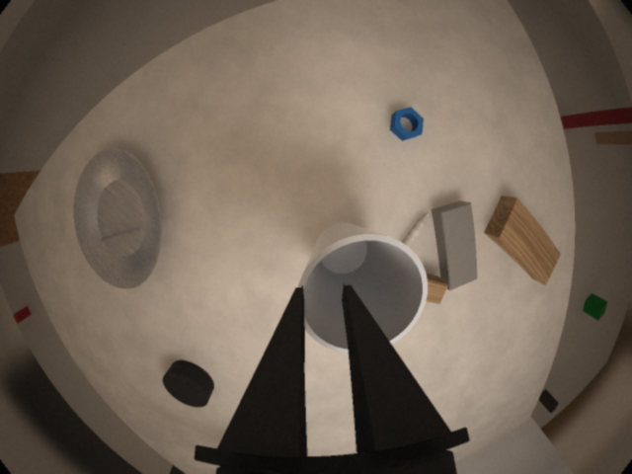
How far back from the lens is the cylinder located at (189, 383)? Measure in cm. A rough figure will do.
Estimated at 22 centimetres.

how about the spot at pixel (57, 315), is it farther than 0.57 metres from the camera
no

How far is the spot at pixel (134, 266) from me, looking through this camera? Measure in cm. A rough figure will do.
Around 20 centimetres.

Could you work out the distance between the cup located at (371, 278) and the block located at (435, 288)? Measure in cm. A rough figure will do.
My estimate is 7 centimetres.

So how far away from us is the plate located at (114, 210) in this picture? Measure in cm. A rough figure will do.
20 centimetres from the camera.

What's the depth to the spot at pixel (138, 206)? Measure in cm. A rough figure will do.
Roughly 20 centimetres from the viewpoint.

